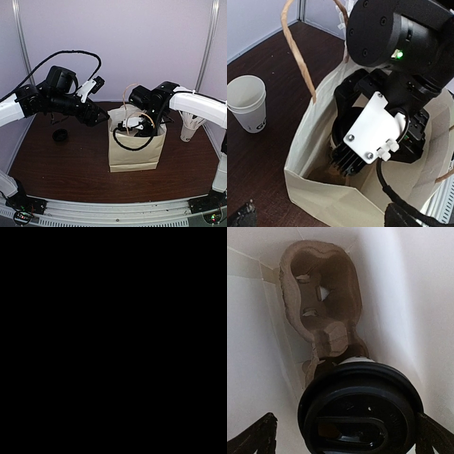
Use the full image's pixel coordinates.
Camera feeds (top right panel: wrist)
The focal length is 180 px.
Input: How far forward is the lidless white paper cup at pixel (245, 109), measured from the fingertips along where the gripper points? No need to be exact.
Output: 24 centimeters
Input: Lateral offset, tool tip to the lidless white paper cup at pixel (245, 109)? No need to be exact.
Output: left 15 centimeters
